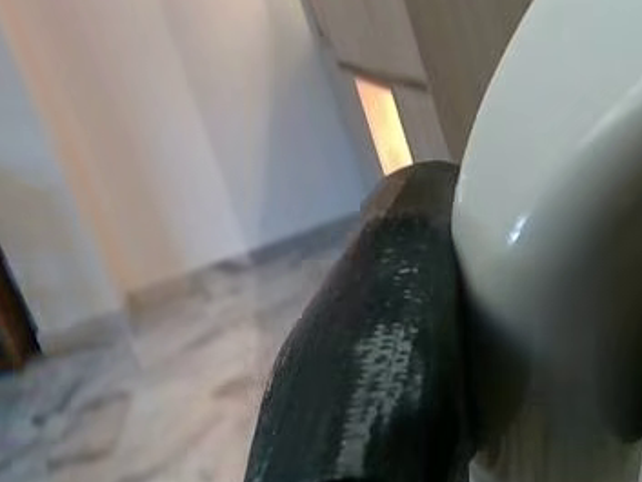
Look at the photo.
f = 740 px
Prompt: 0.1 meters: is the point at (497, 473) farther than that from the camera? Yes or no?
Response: no

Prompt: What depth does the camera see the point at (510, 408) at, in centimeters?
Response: 7.3 centimeters

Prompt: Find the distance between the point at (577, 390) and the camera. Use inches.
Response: 2.6 inches

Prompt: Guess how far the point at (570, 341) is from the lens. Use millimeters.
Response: 63 millimeters

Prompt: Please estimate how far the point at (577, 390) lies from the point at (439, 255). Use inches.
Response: 0.7 inches

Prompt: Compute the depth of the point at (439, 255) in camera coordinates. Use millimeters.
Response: 70 millimeters

